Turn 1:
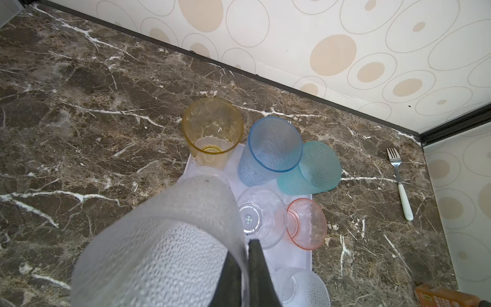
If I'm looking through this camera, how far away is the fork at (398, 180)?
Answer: 45.1 cm
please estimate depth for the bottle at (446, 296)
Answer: 31.0 cm
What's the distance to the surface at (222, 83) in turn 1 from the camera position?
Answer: 44.6 cm
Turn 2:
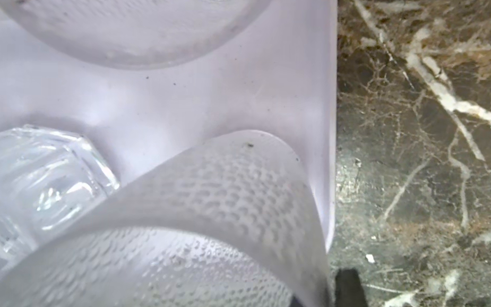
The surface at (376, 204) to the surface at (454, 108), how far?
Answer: 5.9 cm
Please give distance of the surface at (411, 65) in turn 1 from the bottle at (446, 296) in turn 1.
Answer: 44.9 cm
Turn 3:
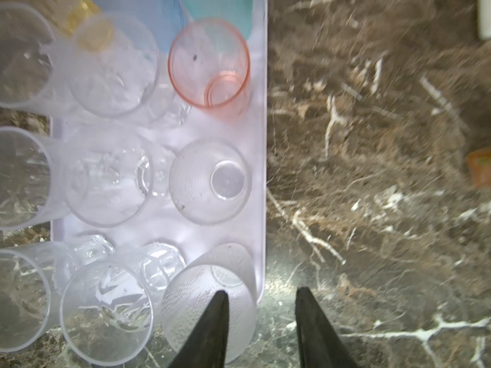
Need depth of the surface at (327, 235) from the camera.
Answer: 25.1 cm
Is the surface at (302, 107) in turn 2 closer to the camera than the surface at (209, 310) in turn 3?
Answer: no
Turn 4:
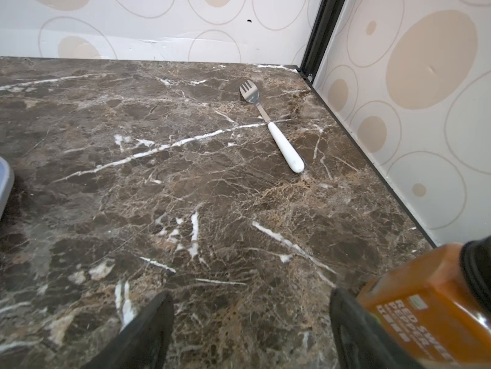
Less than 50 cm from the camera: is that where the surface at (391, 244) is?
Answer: yes
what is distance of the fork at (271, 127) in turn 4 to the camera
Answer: 27.3 cm
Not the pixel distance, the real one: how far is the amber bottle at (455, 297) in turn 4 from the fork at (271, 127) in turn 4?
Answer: 22.5 cm
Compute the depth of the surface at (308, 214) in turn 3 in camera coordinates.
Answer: 25.4 cm
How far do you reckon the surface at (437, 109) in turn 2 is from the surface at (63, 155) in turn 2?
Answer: 17.4 cm
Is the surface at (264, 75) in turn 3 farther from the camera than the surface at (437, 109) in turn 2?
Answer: yes
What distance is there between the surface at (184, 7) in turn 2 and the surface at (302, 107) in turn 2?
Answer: 6.5 cm
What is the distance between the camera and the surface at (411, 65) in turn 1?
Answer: 40.9 cm
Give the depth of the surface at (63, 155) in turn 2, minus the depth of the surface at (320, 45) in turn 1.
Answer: -22.6 cm
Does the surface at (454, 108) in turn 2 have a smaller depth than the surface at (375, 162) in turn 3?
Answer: yes
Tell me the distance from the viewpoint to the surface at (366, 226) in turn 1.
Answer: 38.7 cm
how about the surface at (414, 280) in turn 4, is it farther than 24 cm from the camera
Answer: no
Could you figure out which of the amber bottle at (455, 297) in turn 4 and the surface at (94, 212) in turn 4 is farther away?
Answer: the surface at (94, 212) in turn 4
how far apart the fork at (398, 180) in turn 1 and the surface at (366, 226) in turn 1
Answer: 16.8 cm
